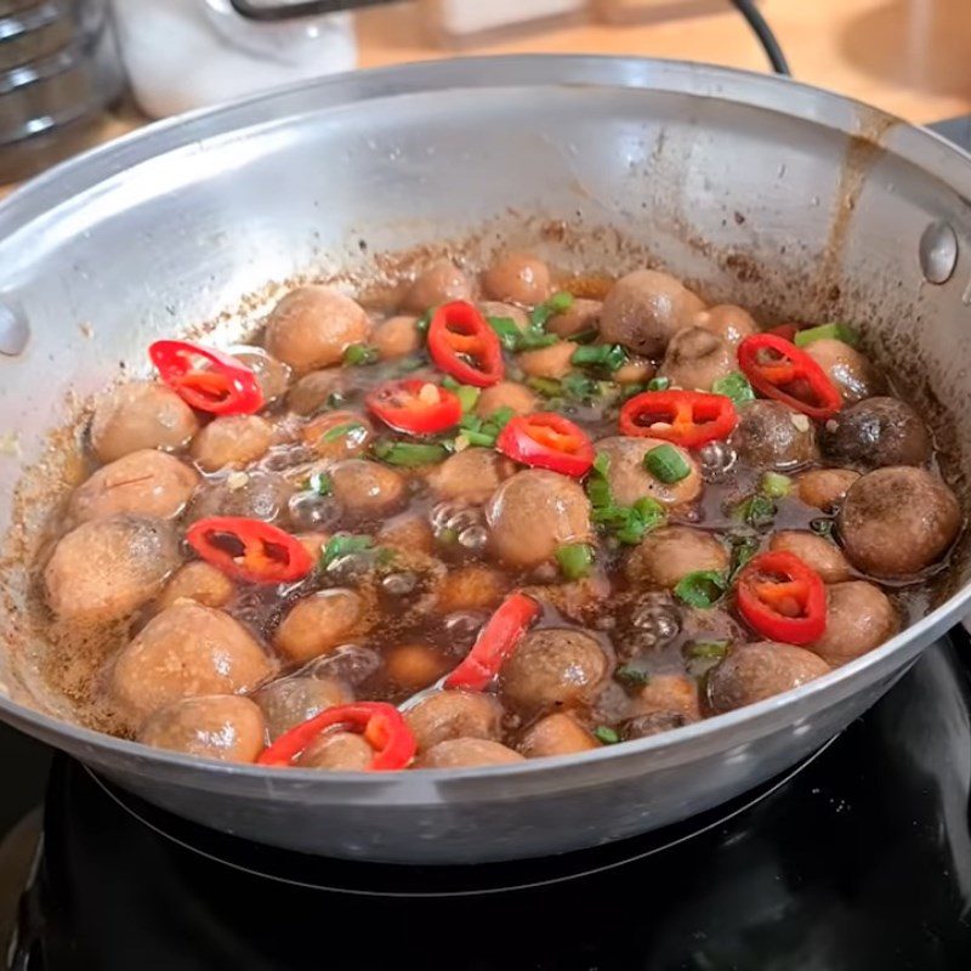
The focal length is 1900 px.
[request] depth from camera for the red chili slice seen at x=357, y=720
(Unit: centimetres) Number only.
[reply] 46.5
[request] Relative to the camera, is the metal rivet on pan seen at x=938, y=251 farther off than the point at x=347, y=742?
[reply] yes
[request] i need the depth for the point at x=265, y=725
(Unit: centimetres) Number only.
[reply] 47.4
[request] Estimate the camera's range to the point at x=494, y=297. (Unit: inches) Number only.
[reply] 24.4
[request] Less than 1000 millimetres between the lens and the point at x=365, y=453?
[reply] yes
